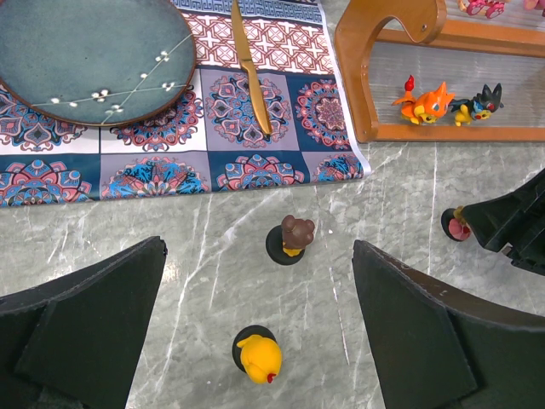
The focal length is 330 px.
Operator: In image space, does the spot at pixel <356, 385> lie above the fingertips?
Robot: No.
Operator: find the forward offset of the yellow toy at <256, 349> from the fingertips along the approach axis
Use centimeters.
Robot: 0.8 cm.
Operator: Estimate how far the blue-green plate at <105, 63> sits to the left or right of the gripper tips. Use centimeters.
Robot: Left 19.1 cm.
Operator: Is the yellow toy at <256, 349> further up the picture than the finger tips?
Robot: No.
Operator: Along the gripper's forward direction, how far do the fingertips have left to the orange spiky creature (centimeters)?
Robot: 27.6 cm.
